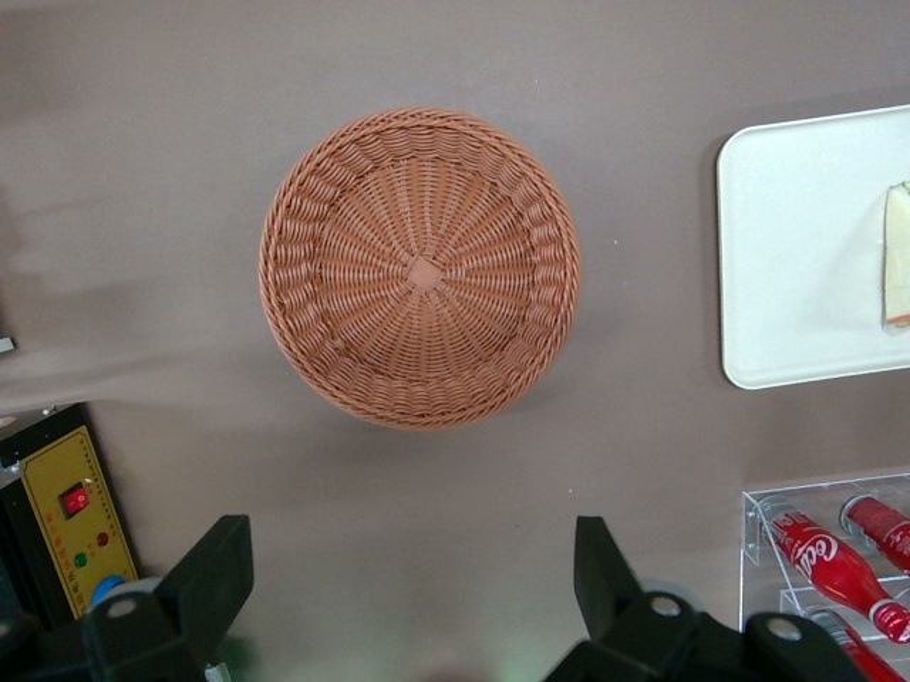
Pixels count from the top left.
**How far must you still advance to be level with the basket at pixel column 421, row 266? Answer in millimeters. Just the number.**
396

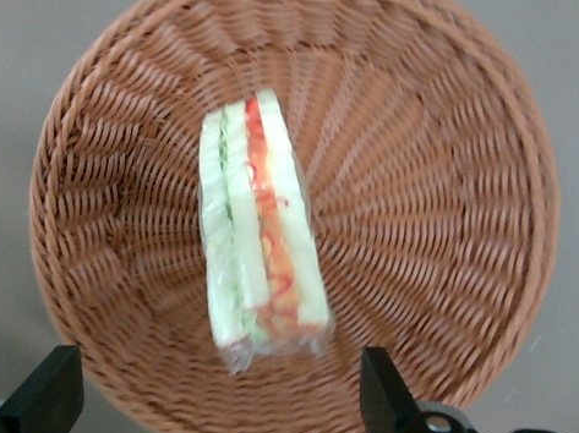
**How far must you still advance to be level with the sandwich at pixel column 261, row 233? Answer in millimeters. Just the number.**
56

